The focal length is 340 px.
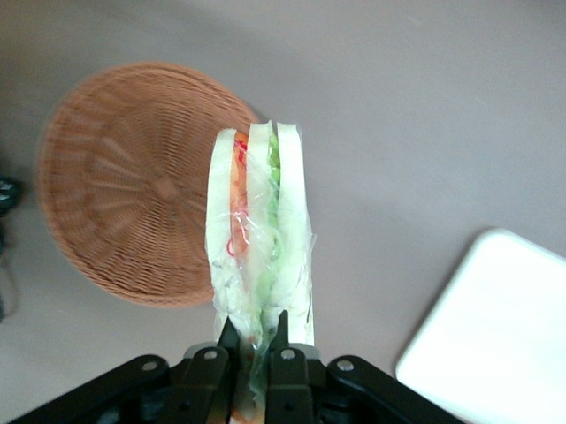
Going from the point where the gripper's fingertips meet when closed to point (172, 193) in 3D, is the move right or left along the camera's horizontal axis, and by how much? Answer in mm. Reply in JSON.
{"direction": "left", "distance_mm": 137}

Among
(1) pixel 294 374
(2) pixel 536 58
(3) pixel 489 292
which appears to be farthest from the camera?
(3) pixel 489 292

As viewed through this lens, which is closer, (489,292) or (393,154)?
(393,154)

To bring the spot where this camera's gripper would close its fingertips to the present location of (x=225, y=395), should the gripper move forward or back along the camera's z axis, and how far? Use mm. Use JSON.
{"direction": "back", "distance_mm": 56}

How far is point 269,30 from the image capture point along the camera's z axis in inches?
16.16

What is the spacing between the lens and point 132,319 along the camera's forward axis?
502 mm

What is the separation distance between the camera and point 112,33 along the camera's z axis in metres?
0.419

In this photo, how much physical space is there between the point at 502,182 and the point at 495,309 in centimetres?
17.7

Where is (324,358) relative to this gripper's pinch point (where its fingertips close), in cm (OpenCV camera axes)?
(6.9, 15.6, 33.8)

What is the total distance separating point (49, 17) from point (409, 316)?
1.990 feet

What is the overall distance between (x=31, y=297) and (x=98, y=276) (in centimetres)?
16.6

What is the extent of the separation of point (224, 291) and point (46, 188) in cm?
38.8

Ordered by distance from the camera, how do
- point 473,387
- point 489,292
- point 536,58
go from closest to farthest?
point 536,58 → point 489,292 → point 473,387

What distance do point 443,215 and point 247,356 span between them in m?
0.393

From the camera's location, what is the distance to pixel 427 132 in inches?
16.82

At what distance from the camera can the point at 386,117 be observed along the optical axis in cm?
42.6

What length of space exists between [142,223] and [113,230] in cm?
3.9

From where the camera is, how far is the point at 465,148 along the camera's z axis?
1.409 ft

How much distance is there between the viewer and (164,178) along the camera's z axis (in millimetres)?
446

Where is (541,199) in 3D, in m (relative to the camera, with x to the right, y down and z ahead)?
(0.329, -0.022, 0.438)

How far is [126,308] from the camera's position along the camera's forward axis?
1.637 feet

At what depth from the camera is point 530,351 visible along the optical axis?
0.484 meters

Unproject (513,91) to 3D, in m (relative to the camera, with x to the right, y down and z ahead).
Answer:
(0.276, -0.152, 0.412)

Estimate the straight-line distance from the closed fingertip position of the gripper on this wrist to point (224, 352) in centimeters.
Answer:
4.7

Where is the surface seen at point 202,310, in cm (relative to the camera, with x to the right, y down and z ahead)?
(-12.0, 13.6, 49.4)
